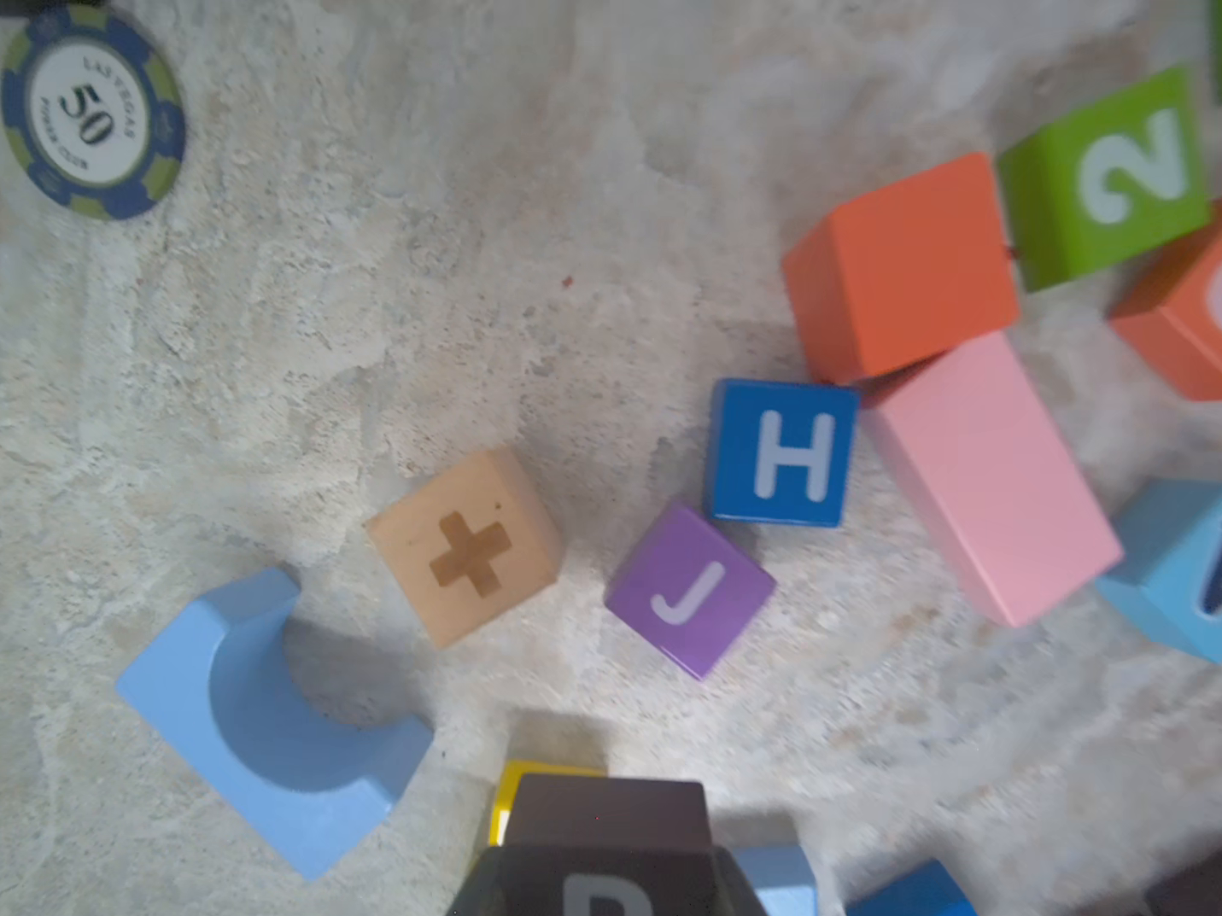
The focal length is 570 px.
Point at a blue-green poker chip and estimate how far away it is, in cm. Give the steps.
Pixel: (86, 87)
Endpoints: (27, 172), (157, 54)
Size in pixels = √((157 − 27)² + (172 − 54)²) = 176 px
True size ≈ 3.9 cm
Depth = focal length × true size / size in pixels = 570 × 3.9 / 176 = 12.6 cm
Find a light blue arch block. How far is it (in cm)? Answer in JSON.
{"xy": [314, 777], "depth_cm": 13.0}
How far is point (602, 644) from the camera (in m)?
0.148
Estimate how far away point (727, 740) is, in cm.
15.2
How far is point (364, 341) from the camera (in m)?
0.136
